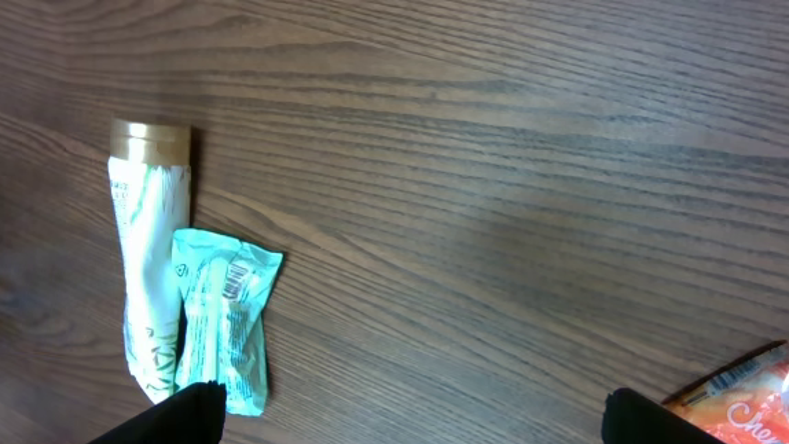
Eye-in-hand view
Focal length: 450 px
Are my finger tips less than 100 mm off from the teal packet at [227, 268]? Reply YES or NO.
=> NO
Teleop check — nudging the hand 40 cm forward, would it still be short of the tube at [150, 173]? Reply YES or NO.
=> NO
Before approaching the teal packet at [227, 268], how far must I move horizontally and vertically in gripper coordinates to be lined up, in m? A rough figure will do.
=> Move the gripper 0.13 m to the left and 0.07 m down.
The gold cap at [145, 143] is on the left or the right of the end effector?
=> left
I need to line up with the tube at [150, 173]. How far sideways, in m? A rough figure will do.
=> 0.17 m to the left or so.
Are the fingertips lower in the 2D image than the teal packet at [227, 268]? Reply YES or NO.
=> YES.
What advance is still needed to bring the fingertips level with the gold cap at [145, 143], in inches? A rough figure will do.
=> Close to 8 in.
